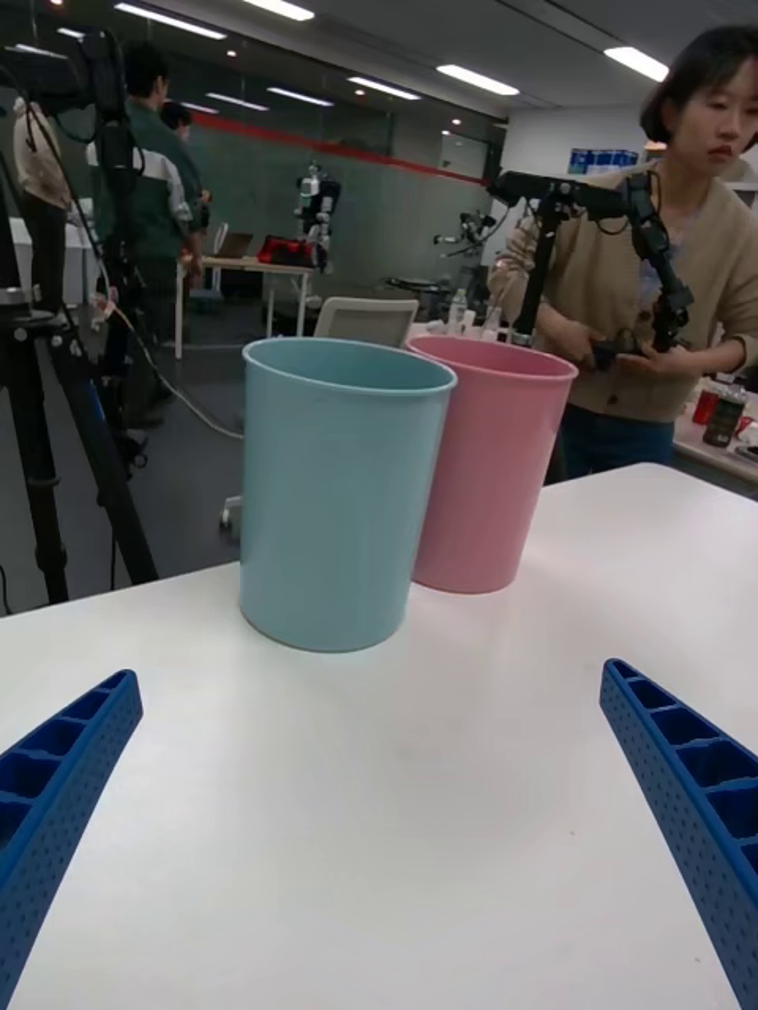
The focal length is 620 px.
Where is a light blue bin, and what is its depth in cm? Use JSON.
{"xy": [340, 464], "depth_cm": 39.9}
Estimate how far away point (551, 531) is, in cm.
75.6
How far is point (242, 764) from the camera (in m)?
0.369
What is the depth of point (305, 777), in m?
0.368
